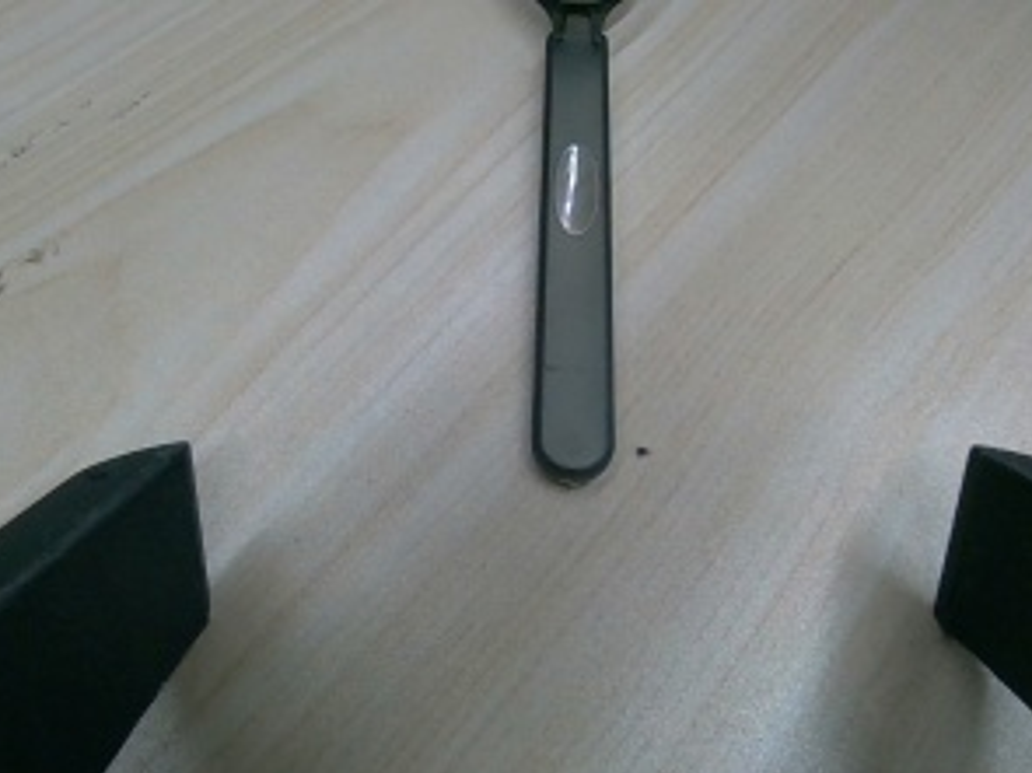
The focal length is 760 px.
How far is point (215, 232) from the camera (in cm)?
12.5
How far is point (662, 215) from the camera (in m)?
0.127
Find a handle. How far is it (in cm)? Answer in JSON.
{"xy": [575, 264], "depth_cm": 11.8}
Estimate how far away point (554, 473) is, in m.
0.105
